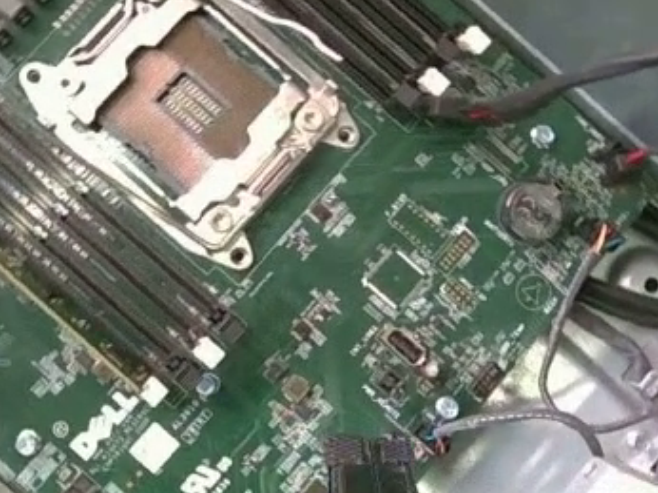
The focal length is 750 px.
Say the depth of the green motherboard located at (343, 216). Report lengths in centimetres. Tell me briefly.
Somewhere near 26.1cm.
How long would a straight line from pixel (518, 320) to the green motherboard located at (343, 216) be? Report lengths in centimetres. Tell me briefly.
7.1cm
What distance separates pixel (554, 138) from the camera? Report lengths in centimetres. Tell me briefly.
Depth: 26.7cm.
How far is pixel (130, 170) away from pixel (113, 78)? Report lengths in centimetres. Tell me briefly.
Close to 3.2cm.
Say the depth of pixel (130, 170). Report lengths in centimetres. Tell me briefly.
The camera is 25.6cm from pixel (130, 170).
Find the distance between pixel (113, 78) and the camera. Report lengths in centimetres. Tell me briefly.
25.4cm from the camera.
